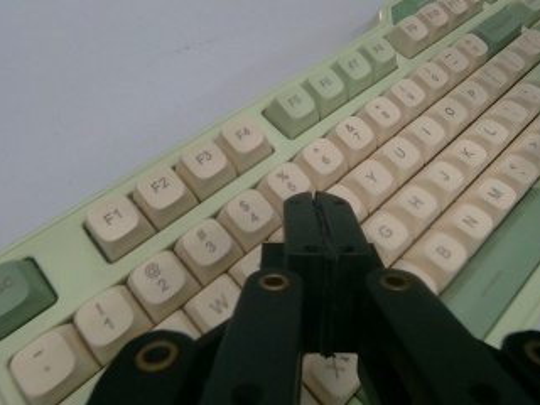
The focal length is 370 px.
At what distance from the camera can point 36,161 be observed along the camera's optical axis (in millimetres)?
183

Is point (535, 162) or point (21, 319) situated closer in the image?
point (21, 319)

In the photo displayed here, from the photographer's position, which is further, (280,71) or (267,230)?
(280,71)

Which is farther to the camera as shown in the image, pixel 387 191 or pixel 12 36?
pixel 12 36

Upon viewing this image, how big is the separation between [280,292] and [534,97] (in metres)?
0.180

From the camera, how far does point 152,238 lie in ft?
0.428

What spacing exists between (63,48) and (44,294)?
0.179m

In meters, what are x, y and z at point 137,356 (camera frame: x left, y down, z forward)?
(0.020, 0.024, 0.056)

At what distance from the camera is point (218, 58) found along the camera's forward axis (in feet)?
0.752

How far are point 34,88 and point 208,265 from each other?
0.169m

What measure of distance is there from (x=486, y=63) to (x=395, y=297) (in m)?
0.177

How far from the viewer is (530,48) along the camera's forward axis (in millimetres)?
194

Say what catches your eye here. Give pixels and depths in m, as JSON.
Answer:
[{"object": "number-row keys", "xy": [250, 218], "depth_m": 0.130}]

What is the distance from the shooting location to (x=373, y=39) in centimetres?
18.0

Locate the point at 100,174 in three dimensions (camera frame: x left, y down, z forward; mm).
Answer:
(83, -14, 180)

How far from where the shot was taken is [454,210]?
0.142 meters

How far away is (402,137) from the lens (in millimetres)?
158

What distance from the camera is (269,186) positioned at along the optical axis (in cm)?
13.6
